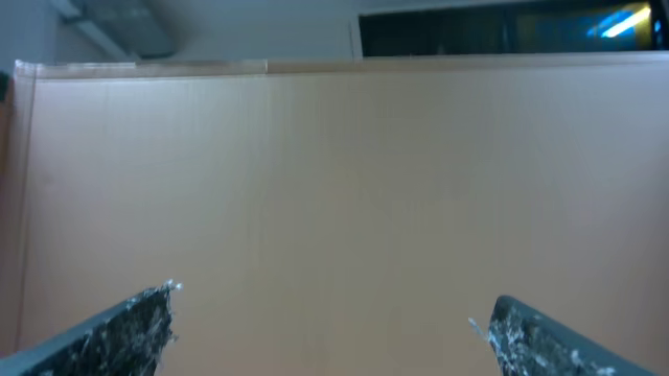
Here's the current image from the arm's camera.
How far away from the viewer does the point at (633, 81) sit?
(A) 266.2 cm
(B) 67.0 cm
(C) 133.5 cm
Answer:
B
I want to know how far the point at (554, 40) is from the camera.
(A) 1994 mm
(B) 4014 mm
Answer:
A
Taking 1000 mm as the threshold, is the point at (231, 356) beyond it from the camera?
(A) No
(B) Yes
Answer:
A
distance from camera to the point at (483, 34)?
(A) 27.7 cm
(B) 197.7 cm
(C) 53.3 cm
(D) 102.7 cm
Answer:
B
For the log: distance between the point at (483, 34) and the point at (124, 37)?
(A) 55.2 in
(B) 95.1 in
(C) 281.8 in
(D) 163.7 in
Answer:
B
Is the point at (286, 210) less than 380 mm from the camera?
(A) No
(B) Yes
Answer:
A
